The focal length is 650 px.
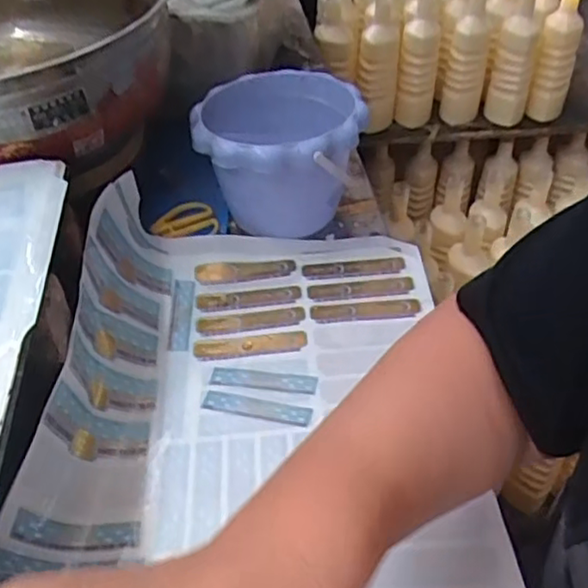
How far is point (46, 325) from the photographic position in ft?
1.348

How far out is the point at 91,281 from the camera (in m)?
0.502

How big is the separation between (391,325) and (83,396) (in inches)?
9.85

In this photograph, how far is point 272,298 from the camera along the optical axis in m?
0.580

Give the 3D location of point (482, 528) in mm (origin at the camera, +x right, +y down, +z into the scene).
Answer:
(120, 149, 403)

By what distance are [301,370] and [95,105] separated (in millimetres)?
263

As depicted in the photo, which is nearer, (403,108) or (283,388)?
(283,388)

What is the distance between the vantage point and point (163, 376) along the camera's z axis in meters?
0.518

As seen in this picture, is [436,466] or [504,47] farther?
[504,47]

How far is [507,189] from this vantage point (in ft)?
4.645

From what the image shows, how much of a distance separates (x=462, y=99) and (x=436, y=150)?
0.359ft

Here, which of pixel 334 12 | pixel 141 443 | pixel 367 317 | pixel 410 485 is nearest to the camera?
pixel 410 485

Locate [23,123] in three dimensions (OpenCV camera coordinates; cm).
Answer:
(-20.1, -12.5, 49.2)

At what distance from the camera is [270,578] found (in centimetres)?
19.4

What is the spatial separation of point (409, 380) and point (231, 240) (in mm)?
348

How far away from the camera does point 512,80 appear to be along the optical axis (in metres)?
1.327

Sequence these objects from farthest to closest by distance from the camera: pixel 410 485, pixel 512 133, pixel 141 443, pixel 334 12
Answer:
pixel 512 133, pixel 334 12, pixel 141 443, pixel 410 485

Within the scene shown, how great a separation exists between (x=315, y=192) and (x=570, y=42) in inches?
38.86

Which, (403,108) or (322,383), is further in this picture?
(403,108)

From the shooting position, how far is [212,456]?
1.483ft

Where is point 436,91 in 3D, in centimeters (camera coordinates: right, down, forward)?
(29.9, -42.0, 142.5)

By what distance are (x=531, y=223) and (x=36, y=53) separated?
34.29 inches

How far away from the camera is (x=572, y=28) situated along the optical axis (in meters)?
1.343
